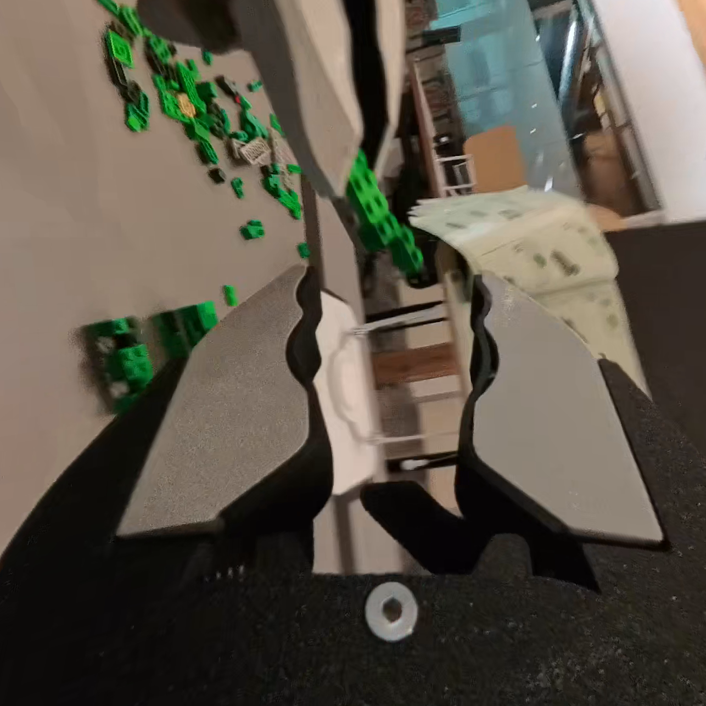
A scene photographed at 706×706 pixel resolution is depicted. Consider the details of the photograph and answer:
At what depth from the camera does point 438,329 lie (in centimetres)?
401.4

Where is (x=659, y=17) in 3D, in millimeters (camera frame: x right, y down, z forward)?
(2882, -3148, 3560)

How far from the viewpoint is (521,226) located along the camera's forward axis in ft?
1.498

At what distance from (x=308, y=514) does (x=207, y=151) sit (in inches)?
13.70

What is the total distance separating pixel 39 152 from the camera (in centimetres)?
22.8

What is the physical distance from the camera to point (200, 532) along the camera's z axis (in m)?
0.067

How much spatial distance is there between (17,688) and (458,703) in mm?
46

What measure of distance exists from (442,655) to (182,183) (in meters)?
0.347

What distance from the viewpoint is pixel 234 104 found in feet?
1.375

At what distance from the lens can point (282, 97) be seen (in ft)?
0.348

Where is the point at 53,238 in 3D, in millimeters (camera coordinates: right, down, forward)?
(-147, -59, 230)

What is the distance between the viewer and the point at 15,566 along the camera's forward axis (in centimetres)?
6.5

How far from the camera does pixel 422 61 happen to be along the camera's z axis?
14.970 ft

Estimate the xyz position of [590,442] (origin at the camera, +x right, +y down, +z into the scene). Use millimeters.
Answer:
(40, 15, 72)

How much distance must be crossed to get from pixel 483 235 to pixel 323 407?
0.813 ft

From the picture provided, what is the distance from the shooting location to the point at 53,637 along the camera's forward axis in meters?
0.058
